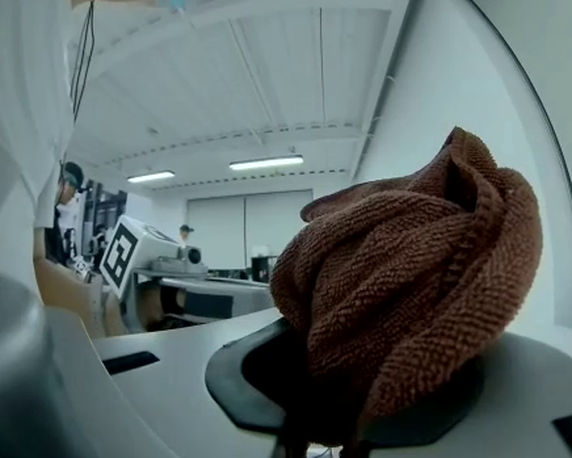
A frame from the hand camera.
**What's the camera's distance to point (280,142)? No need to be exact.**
2.7 m

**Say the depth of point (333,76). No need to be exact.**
1.6 m

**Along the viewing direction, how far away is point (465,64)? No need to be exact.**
0.5 m

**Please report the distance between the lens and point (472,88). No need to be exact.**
0.5 m

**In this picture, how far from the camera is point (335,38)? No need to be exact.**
1.2 m

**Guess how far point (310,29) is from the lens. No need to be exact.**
1.2 m

